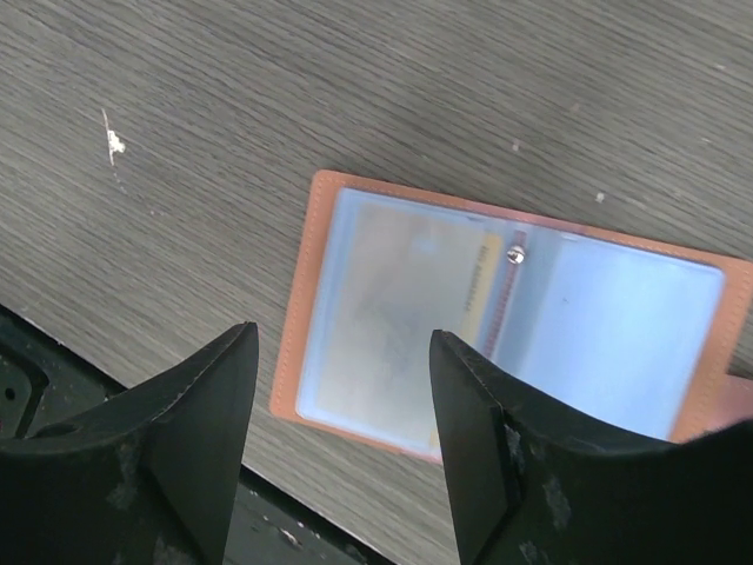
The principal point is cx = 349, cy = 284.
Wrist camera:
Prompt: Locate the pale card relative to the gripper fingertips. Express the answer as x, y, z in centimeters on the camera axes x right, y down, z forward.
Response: (1.6, -0.6, 4.7)

